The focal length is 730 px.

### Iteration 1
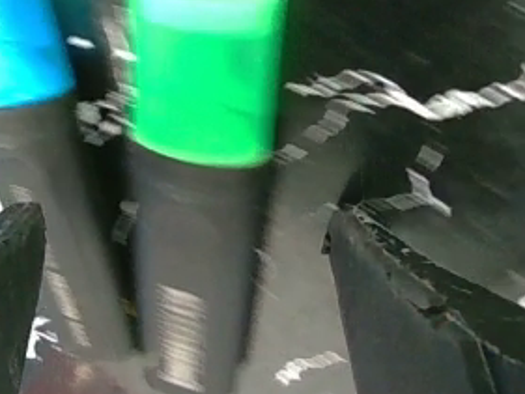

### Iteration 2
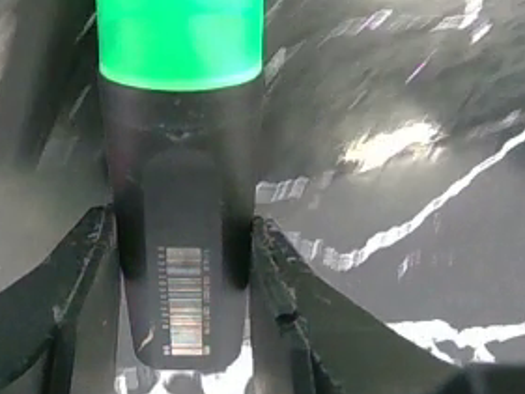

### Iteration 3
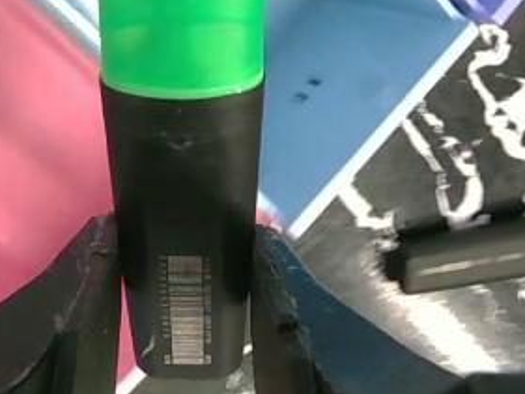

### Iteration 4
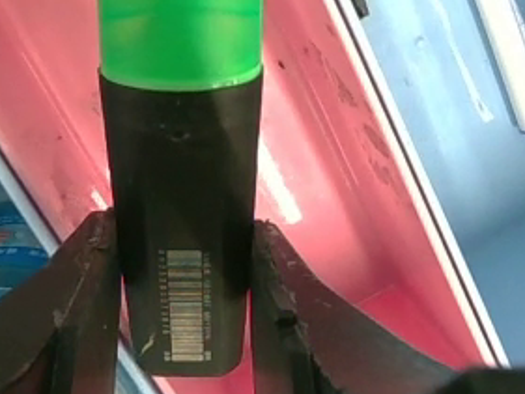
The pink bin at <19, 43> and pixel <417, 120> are 12.5 cm apart.
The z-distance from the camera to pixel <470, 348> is 19.3 cm.
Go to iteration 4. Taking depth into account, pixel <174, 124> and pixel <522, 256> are 17.0 cm apart.
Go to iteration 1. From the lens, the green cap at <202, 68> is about 12.5 cm away.
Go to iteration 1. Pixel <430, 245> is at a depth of 15.2 cm.
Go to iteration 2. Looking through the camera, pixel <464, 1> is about 14.1 cm away.
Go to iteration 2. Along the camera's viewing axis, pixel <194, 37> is 10.9 cm out.
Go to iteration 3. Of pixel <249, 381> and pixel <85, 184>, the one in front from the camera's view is pixel <85, 184>.
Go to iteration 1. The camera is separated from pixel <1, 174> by 15.2 cm.
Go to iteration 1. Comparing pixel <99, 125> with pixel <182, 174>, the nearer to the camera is pixel <182, 174>.
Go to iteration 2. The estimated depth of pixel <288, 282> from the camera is 10.6 cm.
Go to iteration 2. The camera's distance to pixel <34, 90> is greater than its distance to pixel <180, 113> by 2.5 cm.
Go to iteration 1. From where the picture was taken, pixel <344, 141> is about 14.4 cm away.
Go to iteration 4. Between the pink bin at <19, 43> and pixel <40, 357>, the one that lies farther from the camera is the pink bin at <19, 43>.
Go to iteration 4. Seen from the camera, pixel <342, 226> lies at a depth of 24.6 cm.
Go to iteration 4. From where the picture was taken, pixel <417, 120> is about 23.6 cm away.
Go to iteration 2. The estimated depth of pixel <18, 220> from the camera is 16.0 cm.
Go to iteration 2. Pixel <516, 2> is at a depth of 14.2 cm.
